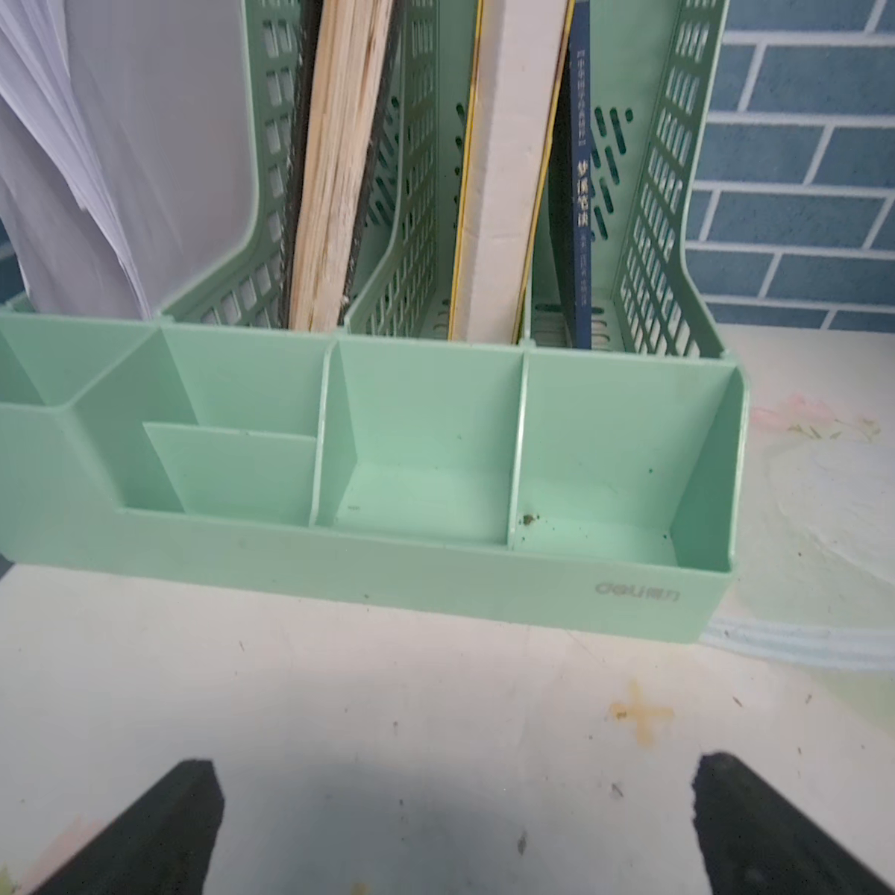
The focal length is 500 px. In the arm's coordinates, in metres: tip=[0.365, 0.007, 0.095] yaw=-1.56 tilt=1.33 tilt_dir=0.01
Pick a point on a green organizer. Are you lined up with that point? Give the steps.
Green organizer: at (586, 501)
Spot straight below the gripper: (449, 889)
Error right in the picture ~ 0.065 m
Error up in the picture ~ 0.138 m
Picture right, in the arm's axes = (cos(yaw), sin(yaw)) = (cos(-1.56), sin(-1.56)) = (0.011, -1.000)
Picture up, in the arm's axes = (-sin(yaw), cos(yaw)) = (1.000, 0.011)
Move = error right * picture right + error up * picture up = 0.065 * (0.011, -1.000) + 0.138 * (1.000, 0.011) = (0.139, -0.063) m
Goal = tip + move = (0.365, 0.007) + (0.139, -0.063) = (0.504, -0.056) m
Length of the move = sqrt(0.139**2 + (-0.063)**2) = 0.153 m
Lined up (within 0.02 m)? 0.153 >= 0.02, so no
